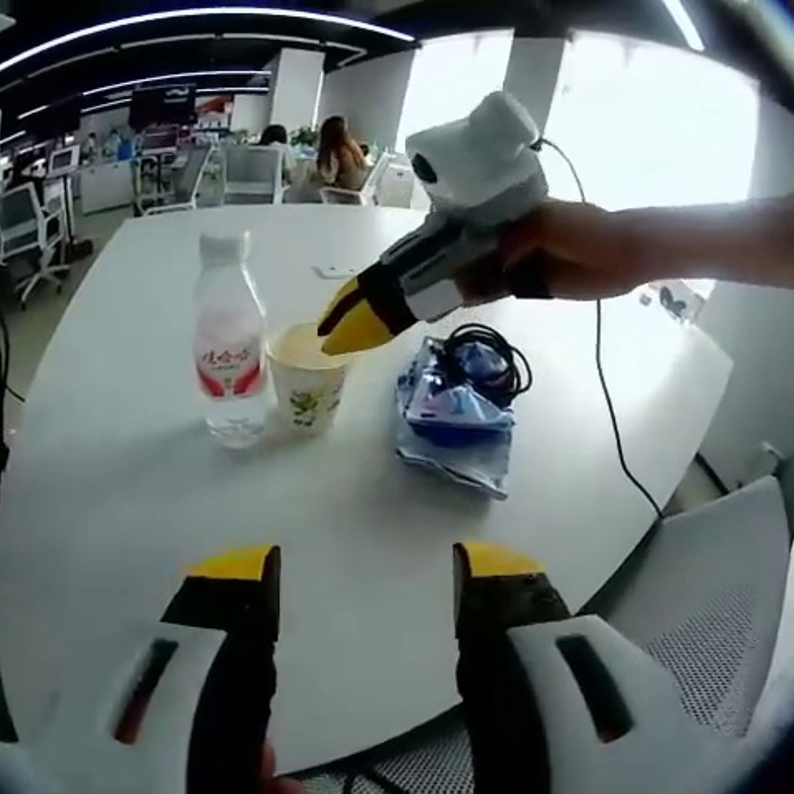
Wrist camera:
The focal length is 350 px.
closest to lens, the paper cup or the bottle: The bottle.
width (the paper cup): 57 millimetres.
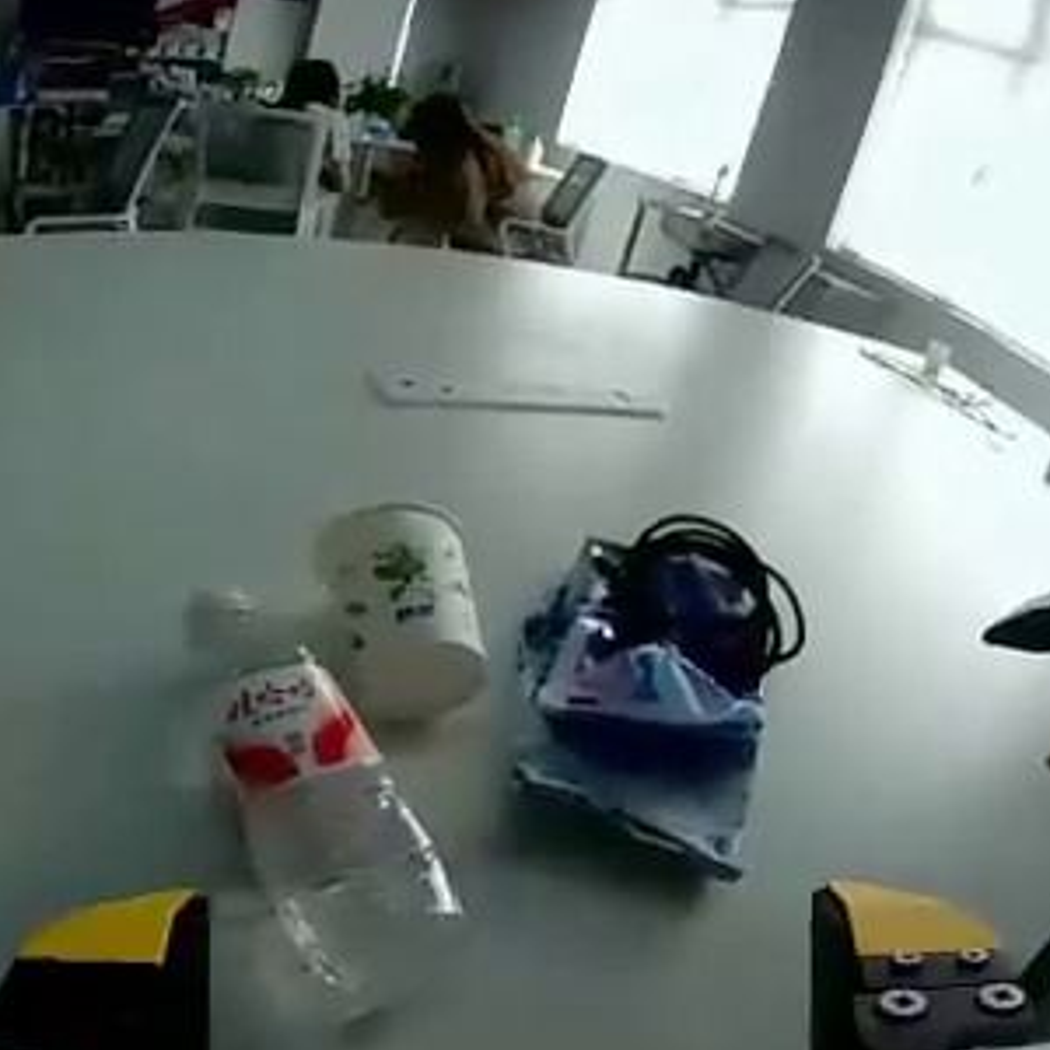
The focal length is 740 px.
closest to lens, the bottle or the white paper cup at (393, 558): The bottle.
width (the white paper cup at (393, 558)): 59 millimetres.
